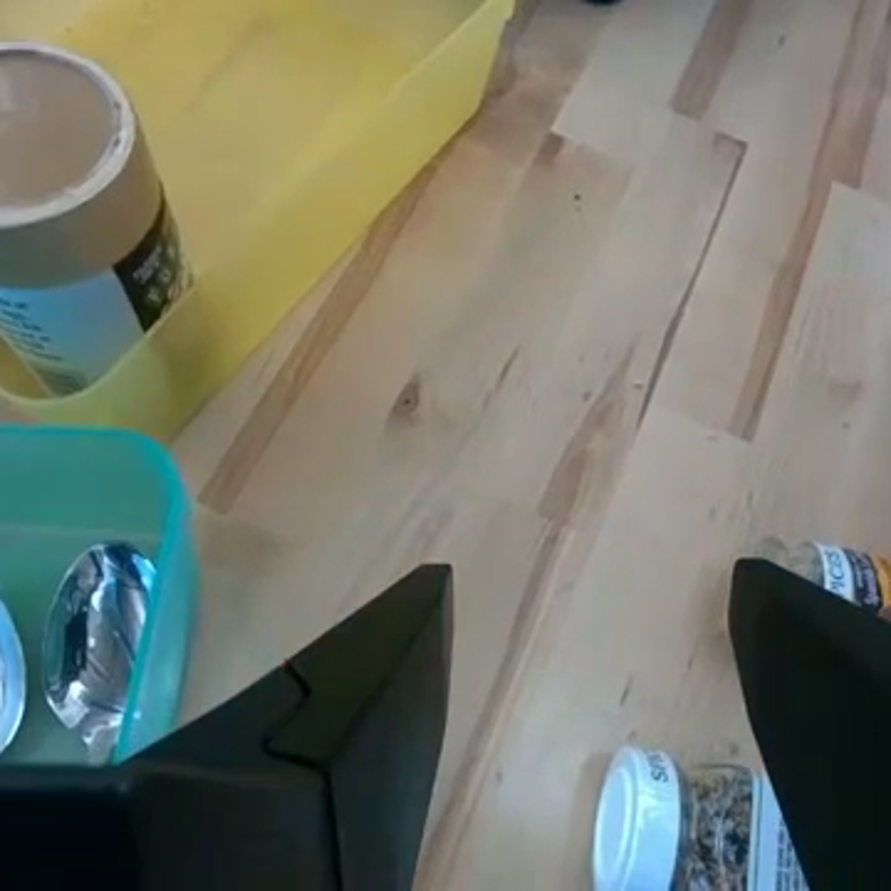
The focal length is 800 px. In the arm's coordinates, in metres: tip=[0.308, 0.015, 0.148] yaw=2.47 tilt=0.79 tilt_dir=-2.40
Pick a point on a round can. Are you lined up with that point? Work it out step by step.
Round can: at (6, 144)
Going straight down, the gripper lands at: (477, 723)
Error right in the image: about -0.126 m
Error up in the image: about 0.117 m
Image right, in the arm's axes = (cos(yaw), sin(yaw)) = (cos(2.47), sin(2.47)) = (-0.783, 0.622)
Image up, in the arm's axes = (-sin(yaw), cos(yaw)) = (-0.622, -0.783)
Move = error right * image right + error up * image up = -0.126 * (-0.783, 0.622) + 0.117 * (-0.622, -0.783) = (0.026, -0.170) m
Target = tip + move = (0.308, 0.015) + (0.026, -0.170) = (0.334, -0.155) m
Distance to move = sqrt(0.026^2 + (-0.170)^2) = 0.172 m
Lined up (within 0.02 m)? 0.172 >= 0.02, so no
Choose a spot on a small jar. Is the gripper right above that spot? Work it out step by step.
Small jar: at (689, 830)
Going straight down, the gripper lands at: (477, 723)
Error right in the image: about 0.053 m
Error up in the image: about -0.032 m
Image right, in the arm's axes = (cos(yaw), sin(yaw)) = (cos(2.47), sin(2.47)) = (-0.783, 0.622)
Image up, in the arm's axes = (-sin(yaw), cos(yaw)) = (-0.622, -0.783)
Move = error right * image right + error up * image up = 0.053 * (-0.783, 0.622) + (-0.032) * (-0.622, -0.783) = (-0.022, 0.058) m
Target = tip + move = (0.308, 0.015) + (-0.022, 0.058) = (0.286, 0.073) m
Distance to move = sqrt((-0.022)^2 + 0.058^2) = 0.062 m
Lined up (within 0.02 m)? 0.062 >= 0.02, so no
